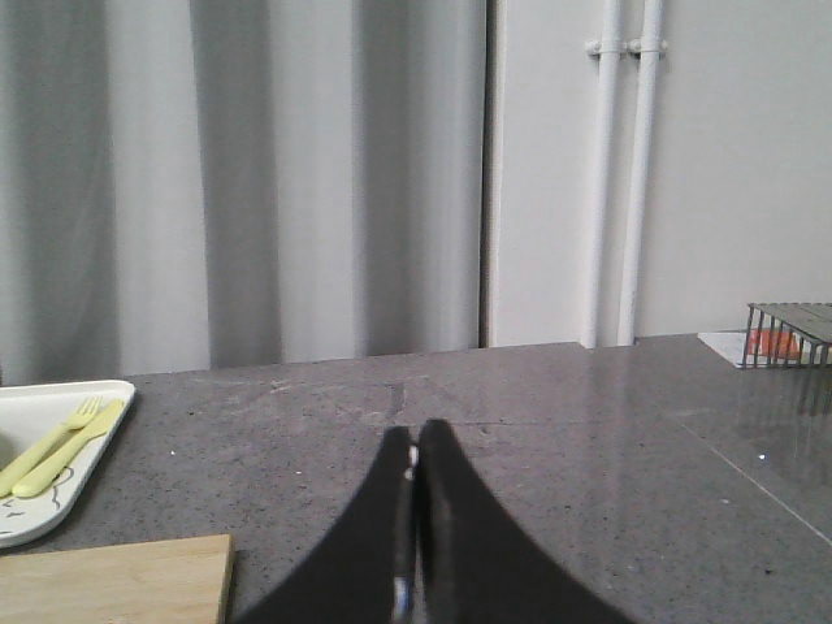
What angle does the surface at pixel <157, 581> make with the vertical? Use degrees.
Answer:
about 89 degrees
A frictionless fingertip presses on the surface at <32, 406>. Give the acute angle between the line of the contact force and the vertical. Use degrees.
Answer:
about 2 degrees
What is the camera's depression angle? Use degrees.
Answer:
about 17 degrees
